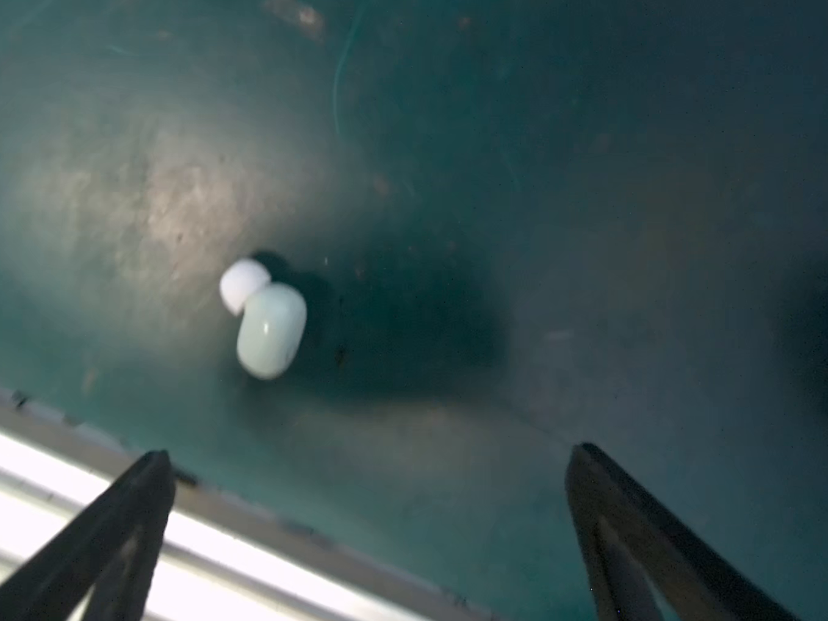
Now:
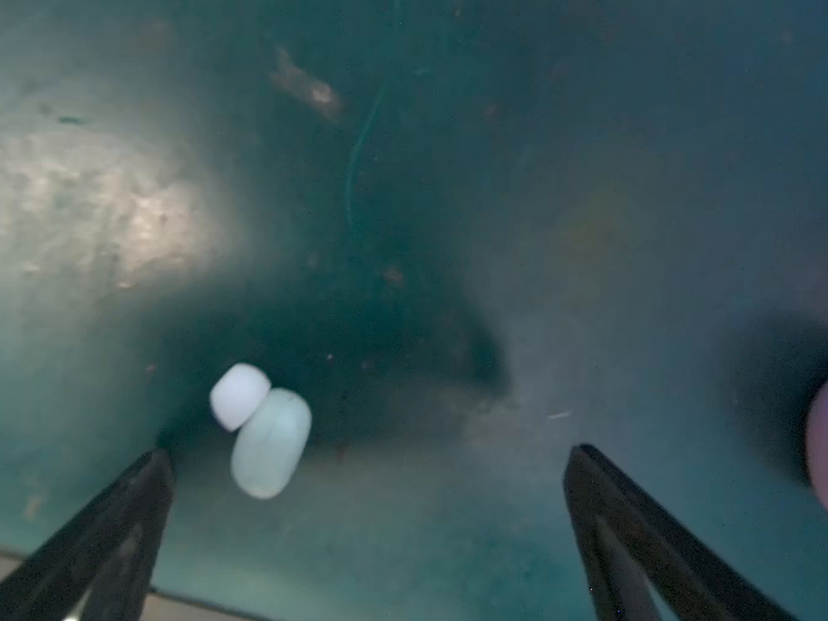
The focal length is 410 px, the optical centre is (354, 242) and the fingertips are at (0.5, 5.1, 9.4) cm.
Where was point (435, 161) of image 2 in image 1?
[415, 74]
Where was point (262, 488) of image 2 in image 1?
[263, 368]
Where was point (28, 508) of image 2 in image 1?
[85, 383]
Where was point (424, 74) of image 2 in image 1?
out of view
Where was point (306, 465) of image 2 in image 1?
[307, 362]
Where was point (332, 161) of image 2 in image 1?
[319, 75]
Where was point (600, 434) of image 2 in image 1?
[607, 363]
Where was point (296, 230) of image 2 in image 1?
[291, 140]
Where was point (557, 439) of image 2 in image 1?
[560, 363]
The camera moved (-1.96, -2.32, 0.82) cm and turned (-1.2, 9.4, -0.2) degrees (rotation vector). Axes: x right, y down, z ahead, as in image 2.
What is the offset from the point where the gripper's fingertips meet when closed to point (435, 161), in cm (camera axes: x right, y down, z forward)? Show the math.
Same point in image 1: (415, 74)
Lens distortion: small
Without the rotation = (415, 74) rotated by (1.2, -9.4, 0.2) degrees = (348, 66)
Shift in y = 66 - 161 = -95 px
Pixels from centre = 66 - 242 = -176 px
Depth = (focal length × move down - pixels from centre × move ahead) / shift = (410 × (-2.32) - (-176) × 0.82) / (-95) = (-951.2 - (-144.32)) / (-95) = -806.88 / (-95) = 8.5 cm
Right of the camera ≈ 1.7 cm
Down from the camera ≈ -1.5 cm
From the fingertips = (right, down, depth) - fingertips = (1.7, -1.5, 8.5) - (0.5, 5.1, 9.4) = (1.2, -6.6, -0.9) cm
Between the fingers? no
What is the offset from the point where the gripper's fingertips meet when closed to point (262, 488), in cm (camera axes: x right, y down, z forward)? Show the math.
Same point in image 1: (263, 368)
Lens distortion: small
Without the rotation = (263, 368) rotated by (1.2, -9.4, 0.2) degrees = (189, 364)
Shift in y = 364 - 488 = -124 px
Pixels from centre = 364 - 242 = 122 px
Depth = (focal length × move down - pixels from centre × move ahead) / shift = (410 × (-2.32) - 122 × 0.82) / (-124) = (-951.2 - 100.04) / (-124) = -1051.24 / (-124) = 8.5 cm
Right of the camera ≈ -1.9 cm
Down from the camera ≈ 4.8 cm
From the fingertips = (right, down, depth) - fingertips = (-1.9, 4.8, 8.5) - (0.5, 5.1, 9.4) = (-2.4, -0.3, -0.9) cm
Between the fingers? maybe
